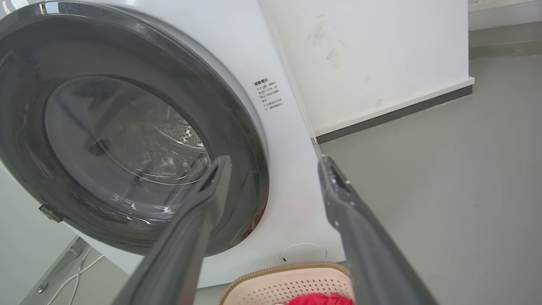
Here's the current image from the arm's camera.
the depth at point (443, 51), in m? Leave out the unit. 0.810
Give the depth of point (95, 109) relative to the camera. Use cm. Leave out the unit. 39.1
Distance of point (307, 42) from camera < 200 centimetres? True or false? true
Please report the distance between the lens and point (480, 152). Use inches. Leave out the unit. 26.2
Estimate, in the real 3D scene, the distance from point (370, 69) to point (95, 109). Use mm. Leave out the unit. 909
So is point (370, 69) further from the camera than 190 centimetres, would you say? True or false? false
